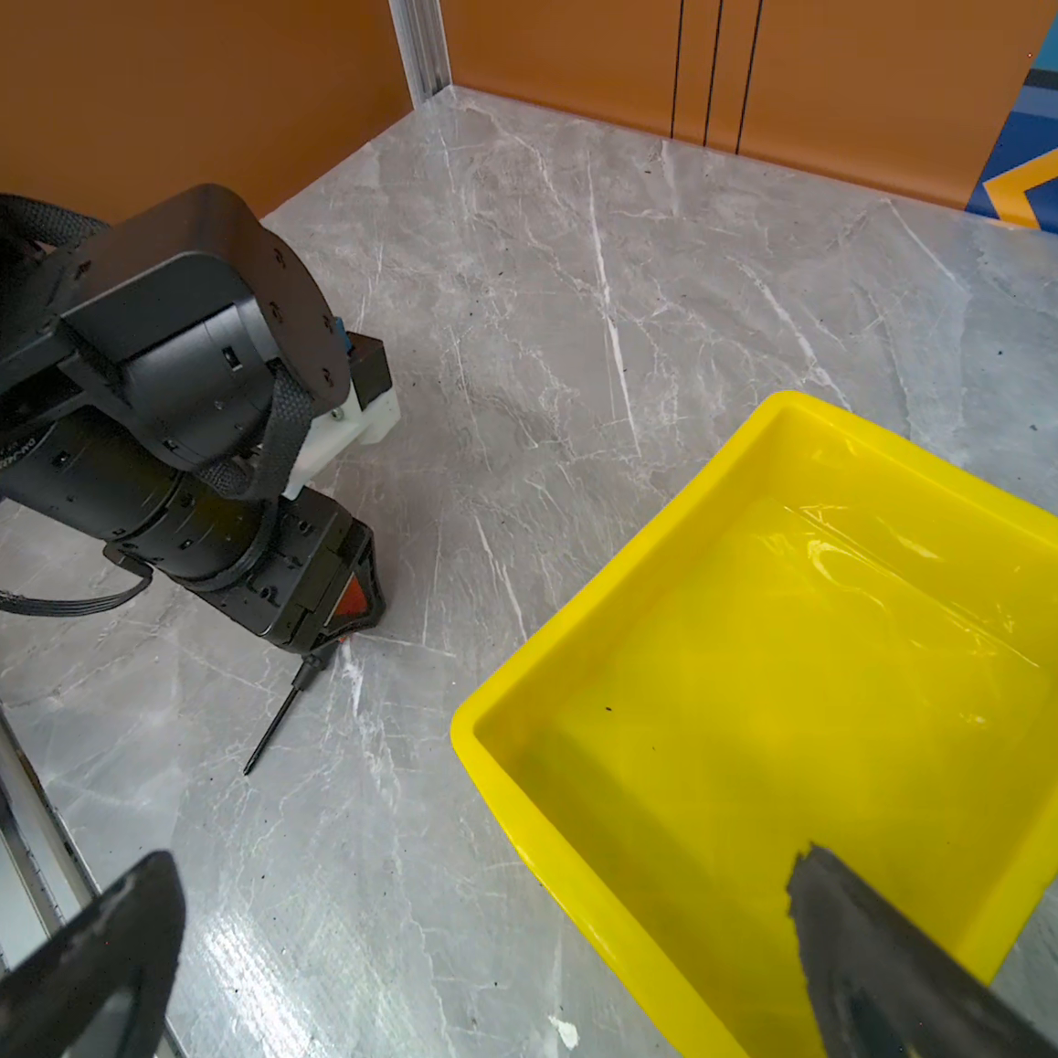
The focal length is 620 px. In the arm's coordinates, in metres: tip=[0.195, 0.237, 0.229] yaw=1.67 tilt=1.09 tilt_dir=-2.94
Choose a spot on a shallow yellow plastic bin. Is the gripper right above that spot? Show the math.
Shallow yellow plastic bin: at (862, 664)
Where the gripper would land: (569, 951)
Gap right in the picture ≈ 0.157 m
Gap up in the picture ≈ 0.111 m
Picture right, in the arm's axes = (cos(yaw), sin(yaw)) = (cos(1.67), sin(1.67)) = (-0.099, 0.995)
Picture up, in the arm's axes = (-sin(yaw), cos(yaw)) = (-0.995, -0.099)
Move = gap right × picture right + gap up × picture up = 0.157 × (-0.099, 0.995) + 0.111 × (-0.995, -0.099) = (-0.126, 0.145) m
New position = tip + move = (0.195, 0.237) + (-0.126, 0.145) = (0.069, 0.382) m
Length of the move = √((-0.126)² + 0.145²) = 0.192 m
Lined up (within 0.02 m)? 0.192 ≥ 0.02, so no
